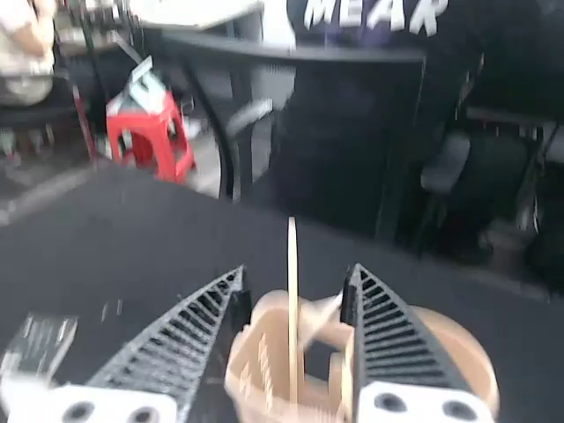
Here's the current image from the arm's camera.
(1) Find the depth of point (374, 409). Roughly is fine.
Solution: It's 0.07 m away.
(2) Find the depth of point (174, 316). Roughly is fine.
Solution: It's 0.10 m away.
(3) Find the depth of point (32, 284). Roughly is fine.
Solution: It's 0.52 m away.
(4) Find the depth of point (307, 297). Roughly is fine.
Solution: It's 0.46 m away.
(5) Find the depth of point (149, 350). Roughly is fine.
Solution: It's 0.09 m away.
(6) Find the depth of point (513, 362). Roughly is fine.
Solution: It's 0.39 m away.
